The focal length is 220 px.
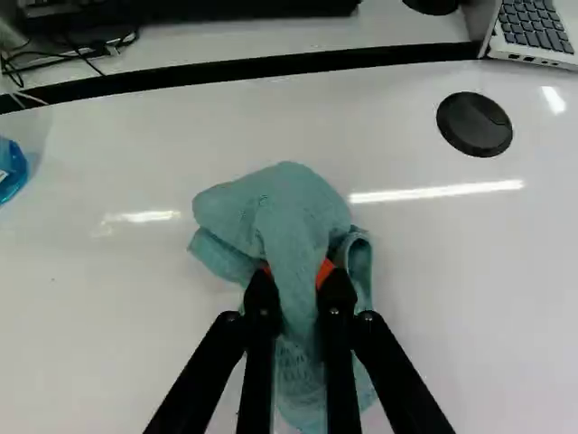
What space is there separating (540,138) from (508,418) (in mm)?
297

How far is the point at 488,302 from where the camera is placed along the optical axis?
0.201m

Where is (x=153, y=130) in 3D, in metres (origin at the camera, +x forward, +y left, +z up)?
(0.248, 0.165, 0.109)

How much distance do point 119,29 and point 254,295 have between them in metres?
0.384

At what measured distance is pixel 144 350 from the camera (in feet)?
0.625

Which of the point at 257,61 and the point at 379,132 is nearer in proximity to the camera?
the point at 379,132

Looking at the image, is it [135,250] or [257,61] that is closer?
[135,250]

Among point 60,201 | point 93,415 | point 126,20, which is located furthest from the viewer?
point 126,20

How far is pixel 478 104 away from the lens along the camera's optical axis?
25.4cm

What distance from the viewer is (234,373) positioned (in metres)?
0.185

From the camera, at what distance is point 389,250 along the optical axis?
0.213m

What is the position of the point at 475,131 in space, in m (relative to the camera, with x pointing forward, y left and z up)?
(0.245, -0.206, 0.108)

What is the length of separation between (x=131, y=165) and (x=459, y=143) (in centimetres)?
36.8

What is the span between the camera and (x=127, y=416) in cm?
17.7

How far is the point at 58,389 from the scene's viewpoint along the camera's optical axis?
7.14 inches

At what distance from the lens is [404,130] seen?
24.7 centimetres

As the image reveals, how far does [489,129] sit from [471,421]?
29.6 cm

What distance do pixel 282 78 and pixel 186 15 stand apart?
0.148m

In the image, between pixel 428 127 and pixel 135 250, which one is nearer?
pixel 135 250

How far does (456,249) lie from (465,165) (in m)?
0.097

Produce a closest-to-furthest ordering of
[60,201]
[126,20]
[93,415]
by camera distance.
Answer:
[93,415] < [60,201] < [126,20]

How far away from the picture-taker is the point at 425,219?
0.221 m

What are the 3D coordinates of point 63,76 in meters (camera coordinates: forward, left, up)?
(0.261, 0.298, 0.189)
